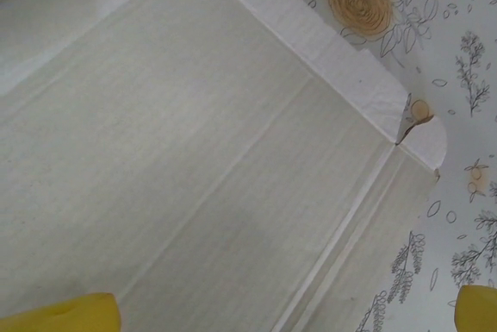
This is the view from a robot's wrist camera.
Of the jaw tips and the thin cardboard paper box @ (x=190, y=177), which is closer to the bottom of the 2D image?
the jaw tips

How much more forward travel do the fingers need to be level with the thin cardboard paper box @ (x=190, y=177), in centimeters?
5.1cm

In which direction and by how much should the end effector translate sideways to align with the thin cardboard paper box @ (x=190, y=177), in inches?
left: 1.4in

